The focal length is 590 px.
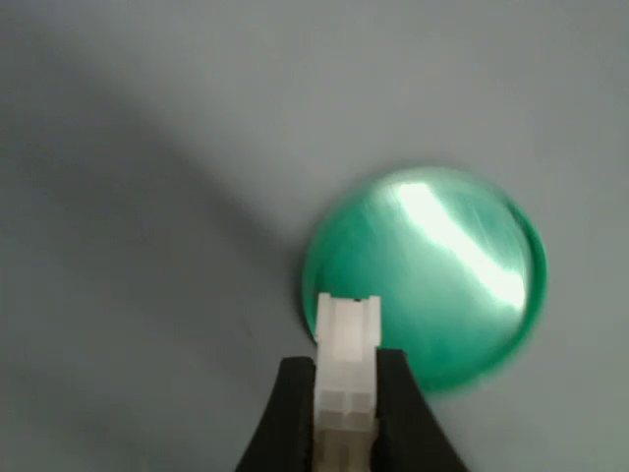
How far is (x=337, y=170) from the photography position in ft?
0.667

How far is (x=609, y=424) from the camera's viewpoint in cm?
24.0

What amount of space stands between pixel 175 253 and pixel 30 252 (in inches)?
1.85

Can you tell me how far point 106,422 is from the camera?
0.221 m

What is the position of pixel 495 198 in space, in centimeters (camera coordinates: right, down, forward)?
(6.3, -1.3, 20.8)

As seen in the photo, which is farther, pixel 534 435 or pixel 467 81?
pixel 534 435

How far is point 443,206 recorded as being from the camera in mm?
208

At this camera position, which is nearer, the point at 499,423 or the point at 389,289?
the point at 389,289

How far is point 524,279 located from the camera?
21.7cm

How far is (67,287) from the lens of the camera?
0.206 meters

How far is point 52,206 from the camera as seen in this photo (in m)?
0.198

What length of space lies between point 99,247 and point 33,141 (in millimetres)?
40

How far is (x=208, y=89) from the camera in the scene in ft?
0.632

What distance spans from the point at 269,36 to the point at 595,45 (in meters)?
0.108

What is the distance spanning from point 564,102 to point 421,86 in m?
0.050

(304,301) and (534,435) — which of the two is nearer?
(304,301)

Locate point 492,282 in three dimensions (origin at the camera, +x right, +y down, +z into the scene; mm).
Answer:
(64, 17, 217)

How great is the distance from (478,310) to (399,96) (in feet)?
0.270

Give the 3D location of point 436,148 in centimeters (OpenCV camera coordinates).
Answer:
(4.2, -3.0, 20.4)

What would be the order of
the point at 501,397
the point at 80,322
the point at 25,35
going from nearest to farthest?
the point at 25,35
the point at 80,322
the point at 501,397

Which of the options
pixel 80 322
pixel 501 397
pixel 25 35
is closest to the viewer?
pixel 25 35

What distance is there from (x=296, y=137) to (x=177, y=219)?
4.9 centimetres

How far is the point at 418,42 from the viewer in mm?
195
